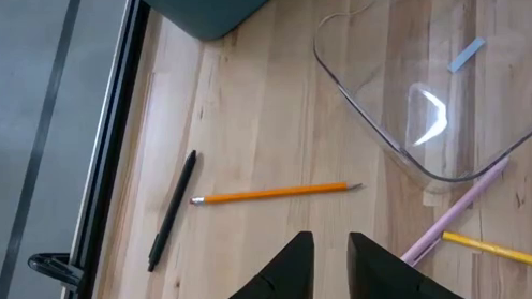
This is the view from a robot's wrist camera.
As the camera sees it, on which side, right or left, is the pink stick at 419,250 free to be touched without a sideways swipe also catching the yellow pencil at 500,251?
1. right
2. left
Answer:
2
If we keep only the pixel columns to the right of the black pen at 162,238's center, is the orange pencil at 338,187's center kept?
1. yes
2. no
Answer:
1
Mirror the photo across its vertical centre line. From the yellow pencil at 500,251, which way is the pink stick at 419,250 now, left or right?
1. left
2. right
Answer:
2
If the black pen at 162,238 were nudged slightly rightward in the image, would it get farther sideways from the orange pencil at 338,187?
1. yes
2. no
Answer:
2
